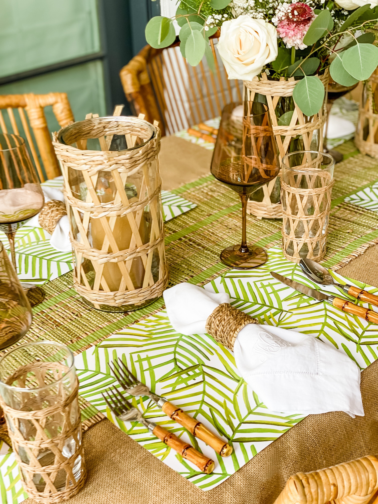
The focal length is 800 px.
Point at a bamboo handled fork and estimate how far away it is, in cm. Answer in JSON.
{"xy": [169, 408], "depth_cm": 93.9}
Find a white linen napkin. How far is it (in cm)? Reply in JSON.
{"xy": [276, 359], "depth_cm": 98.0}
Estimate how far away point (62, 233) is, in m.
1.26
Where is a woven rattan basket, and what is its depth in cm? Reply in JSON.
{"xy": [114, 211], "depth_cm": 104.0}
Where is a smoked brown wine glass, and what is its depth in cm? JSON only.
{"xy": [245, 167], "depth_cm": 116.9}
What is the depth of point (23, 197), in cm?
112.4
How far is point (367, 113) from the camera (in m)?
1.51
